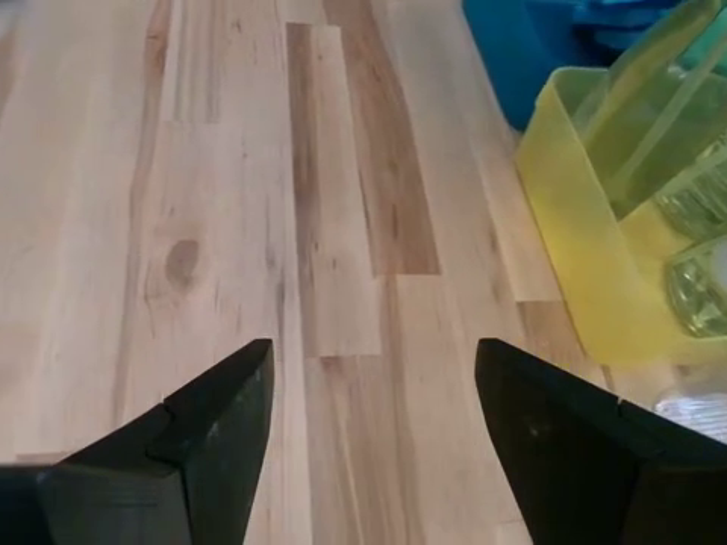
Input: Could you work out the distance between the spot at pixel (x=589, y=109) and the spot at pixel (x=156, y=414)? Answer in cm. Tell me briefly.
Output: Roughly 31.5 cm.
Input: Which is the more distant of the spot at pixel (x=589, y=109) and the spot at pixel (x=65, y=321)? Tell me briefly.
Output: The spot at pixel (x=589, y=109) is deeper.
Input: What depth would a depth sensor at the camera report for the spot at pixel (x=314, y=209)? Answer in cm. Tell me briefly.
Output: Depth: 31.0 cm.
